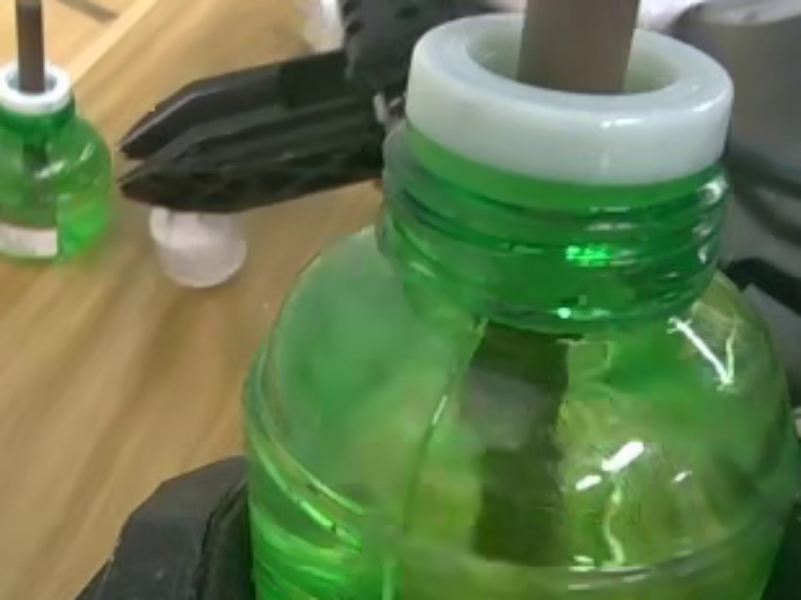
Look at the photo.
The small white cap at <200, 246> is roughly 2.7 centimetres across.
Between the small white cap at <200, 246> and the bottle at <525, 451>, the lens is nearest to the bottle.
The distance from the bottle at <525, 451> to the small white cap at <200, 246> is 25.2 centimetres.
